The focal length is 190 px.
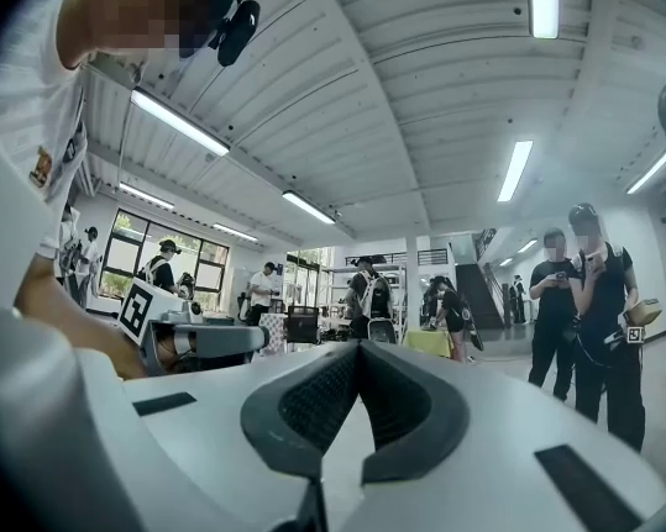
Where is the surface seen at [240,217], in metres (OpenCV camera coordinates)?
(-2.237, -1.109, 4.208)

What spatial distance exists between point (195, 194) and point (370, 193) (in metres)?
3.509

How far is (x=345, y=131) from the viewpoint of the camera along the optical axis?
1.820 meters

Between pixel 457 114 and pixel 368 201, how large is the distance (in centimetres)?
206.1

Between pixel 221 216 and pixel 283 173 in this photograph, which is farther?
pixel 221 216

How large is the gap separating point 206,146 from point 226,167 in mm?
925

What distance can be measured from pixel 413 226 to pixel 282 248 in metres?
3.809

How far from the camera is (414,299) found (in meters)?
3.771

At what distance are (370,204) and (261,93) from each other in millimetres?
2532

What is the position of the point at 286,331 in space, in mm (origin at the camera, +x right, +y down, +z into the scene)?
(-769, 1061, 2972)

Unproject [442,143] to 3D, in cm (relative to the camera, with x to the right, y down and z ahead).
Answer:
(131.0, -148.5, 173.3)

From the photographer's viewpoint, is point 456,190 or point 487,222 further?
point 487,222

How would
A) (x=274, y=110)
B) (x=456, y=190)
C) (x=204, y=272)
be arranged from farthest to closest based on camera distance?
(x=204, y=272)
(x=456, y=190)
(x=274, y=110)

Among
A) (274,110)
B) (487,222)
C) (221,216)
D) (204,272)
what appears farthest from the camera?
(204,272)

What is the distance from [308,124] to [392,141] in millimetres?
1010

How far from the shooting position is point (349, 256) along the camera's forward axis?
5.684 meters

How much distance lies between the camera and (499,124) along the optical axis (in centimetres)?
120.4

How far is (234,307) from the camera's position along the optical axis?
535.4 cm

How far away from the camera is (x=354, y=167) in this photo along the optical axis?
7.891ft

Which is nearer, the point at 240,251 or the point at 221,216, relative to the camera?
the point at 221,216

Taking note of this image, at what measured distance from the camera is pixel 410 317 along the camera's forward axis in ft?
12.292

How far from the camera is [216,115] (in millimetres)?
1631

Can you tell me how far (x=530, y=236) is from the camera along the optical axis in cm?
323.6
